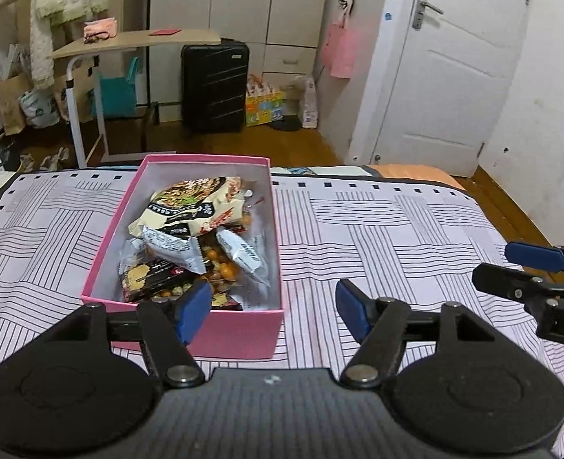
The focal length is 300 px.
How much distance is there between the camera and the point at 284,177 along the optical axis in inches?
25.40

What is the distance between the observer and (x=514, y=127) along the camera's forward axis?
139.6cm

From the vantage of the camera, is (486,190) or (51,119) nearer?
(51,119)

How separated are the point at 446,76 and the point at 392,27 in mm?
422

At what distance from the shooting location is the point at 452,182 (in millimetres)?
751

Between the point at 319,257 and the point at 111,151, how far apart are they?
1.302m

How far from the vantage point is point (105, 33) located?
2.598 feet

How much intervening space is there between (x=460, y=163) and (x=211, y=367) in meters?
1.958

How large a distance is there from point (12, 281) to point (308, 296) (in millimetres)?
467

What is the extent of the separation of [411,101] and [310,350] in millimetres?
1452

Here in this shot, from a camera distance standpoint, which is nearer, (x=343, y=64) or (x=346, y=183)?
(x=346, y=183)

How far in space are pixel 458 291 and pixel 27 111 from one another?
191.7 cm

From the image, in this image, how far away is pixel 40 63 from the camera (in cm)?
87.3

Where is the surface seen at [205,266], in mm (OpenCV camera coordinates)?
(-91, 44, 358)

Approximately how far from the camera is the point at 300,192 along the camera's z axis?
23.89 inches

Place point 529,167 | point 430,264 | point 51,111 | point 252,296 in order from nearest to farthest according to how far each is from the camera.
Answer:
point 252,296 < point 430,264 < point 51,111 < point 529,167

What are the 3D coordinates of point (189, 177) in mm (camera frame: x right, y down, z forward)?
(-154, -86, 490)

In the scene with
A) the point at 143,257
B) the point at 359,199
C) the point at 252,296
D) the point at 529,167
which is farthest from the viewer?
the point at 529,167

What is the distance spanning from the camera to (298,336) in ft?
1.224

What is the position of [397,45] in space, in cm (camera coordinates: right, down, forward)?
(55.3, -85.2, 117.2)

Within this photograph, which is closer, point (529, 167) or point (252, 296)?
point (252, 296)

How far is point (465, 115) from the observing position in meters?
1.471

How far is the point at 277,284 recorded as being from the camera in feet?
1.068
